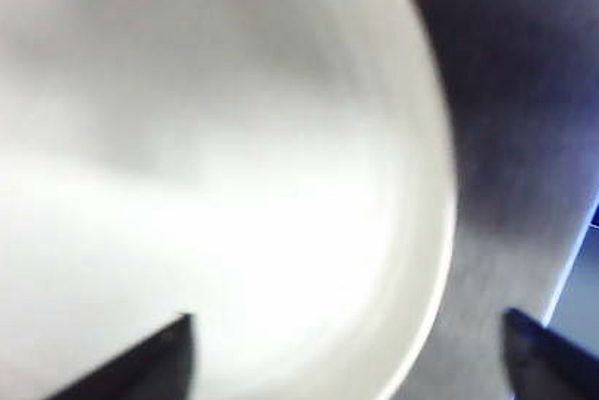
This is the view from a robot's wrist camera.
**Question:** For the hand to aim right at the plate located at [157, 100], up or down according to its camera?
**Answer:** up

**Question:** Determine if the plate located at [157, 100] is positioned left of the end effector. True or false?
**Answer:** true

**Question:** How far forward, along the gripper's axis, is the plate located at [157, 100] from the tips of the jaws?
**Answer:** about 5.4 cm

